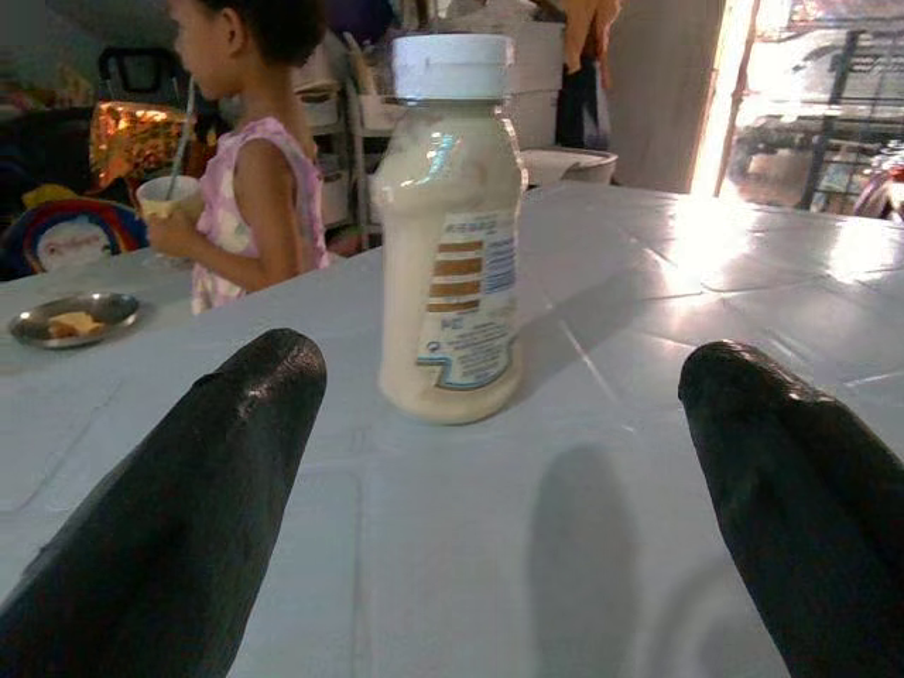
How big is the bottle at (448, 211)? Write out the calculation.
True span ≈ 13.7 cm
Endpoints: (448, 34), (448, 423)
Apparent span = 423 - 34 = 389 px
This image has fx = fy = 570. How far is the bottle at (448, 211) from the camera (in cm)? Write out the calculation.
Distance from the camera = focal length · true span / apparent span = 570 · 13.7 / 389 = 20.1 cm
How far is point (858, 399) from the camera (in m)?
0.259
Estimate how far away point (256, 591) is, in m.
0.079
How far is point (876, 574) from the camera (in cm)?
6.0
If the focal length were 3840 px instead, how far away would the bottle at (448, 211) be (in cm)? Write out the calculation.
Distance from the camera = focal length · true span / apparent span = 3840 · 13.7 / 389 = 135.2 cm
